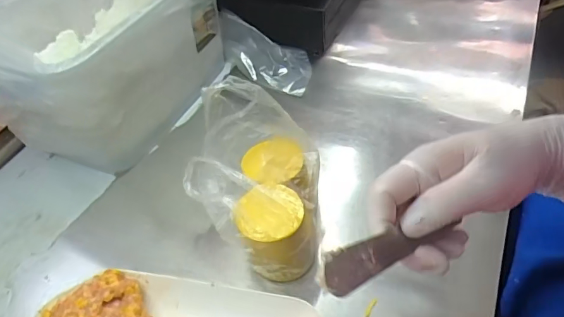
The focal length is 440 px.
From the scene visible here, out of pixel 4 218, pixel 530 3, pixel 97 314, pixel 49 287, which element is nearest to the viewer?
pixel 97 314

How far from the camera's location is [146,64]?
1.941 feet

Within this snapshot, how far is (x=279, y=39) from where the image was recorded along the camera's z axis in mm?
806

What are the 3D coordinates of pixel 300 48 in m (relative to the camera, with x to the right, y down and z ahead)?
(0.033, -0.200, 0.802)

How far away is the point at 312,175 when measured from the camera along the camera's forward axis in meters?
0.516

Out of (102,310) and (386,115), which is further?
(386,115)

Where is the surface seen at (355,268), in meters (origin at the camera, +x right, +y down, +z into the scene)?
(0.037, 0.055, 0.224)

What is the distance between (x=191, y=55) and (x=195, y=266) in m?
0.340

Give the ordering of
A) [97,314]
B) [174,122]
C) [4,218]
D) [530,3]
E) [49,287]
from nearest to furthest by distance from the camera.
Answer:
[97,314], [49,287], [4,218], [174,122], [530,3]

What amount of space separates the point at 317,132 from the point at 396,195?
15.86 inches

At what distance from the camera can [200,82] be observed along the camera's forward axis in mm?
766

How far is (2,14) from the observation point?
632mm

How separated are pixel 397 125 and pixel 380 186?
1.395 ft

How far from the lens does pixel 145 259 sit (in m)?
0.550

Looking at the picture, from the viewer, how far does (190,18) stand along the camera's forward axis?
637 millimetres

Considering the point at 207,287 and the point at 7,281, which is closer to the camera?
the point at 207,287

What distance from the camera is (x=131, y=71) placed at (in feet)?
1.854

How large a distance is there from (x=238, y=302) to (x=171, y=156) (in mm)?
300

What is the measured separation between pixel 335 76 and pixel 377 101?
0.092 metres

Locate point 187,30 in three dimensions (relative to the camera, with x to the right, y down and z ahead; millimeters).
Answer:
(-139, -188, 651)

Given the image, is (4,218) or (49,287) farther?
(4,218)

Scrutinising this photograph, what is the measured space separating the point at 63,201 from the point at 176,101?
218mm

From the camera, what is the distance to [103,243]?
22.04 inches
